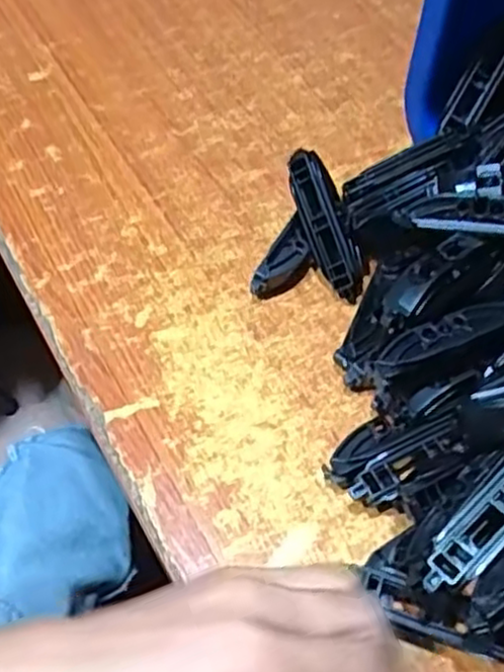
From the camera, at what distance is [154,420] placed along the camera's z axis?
0.35 m

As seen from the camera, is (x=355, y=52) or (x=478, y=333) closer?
(x=478, y=333)

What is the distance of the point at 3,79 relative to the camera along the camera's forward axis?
48.9 centimetres

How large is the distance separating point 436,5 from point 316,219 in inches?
4.82

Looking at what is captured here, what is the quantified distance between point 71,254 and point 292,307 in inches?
5.01

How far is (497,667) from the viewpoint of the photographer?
0.936 ft

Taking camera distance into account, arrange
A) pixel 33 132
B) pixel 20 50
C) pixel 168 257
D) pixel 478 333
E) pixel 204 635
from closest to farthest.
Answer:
pixel 204 635
pixel 478 333
pixel 168 257
pixel 33 132
pixel 20 50

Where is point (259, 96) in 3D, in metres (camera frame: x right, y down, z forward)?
(0.005, -0.156, 0.482)

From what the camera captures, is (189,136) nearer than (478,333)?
No

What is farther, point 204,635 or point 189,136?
point 189,136

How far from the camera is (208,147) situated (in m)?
0.46

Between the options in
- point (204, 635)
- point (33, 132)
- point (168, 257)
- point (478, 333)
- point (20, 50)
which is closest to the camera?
point (204, 635)

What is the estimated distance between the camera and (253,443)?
1.121 feet

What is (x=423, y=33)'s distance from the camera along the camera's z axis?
0.39 m

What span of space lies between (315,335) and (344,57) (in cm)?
23.4

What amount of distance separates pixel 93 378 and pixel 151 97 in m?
0.21

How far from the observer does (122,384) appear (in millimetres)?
360

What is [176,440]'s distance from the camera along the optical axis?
342mm

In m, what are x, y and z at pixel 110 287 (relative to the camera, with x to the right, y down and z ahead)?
(-0.075, -0.025, 0.393)

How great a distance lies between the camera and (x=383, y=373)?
305 millimetres

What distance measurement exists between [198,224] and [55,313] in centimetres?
9.7

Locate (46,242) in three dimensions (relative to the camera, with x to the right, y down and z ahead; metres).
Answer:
(-0.115, -0.052, 0.412)

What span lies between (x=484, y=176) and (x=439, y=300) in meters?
0.07
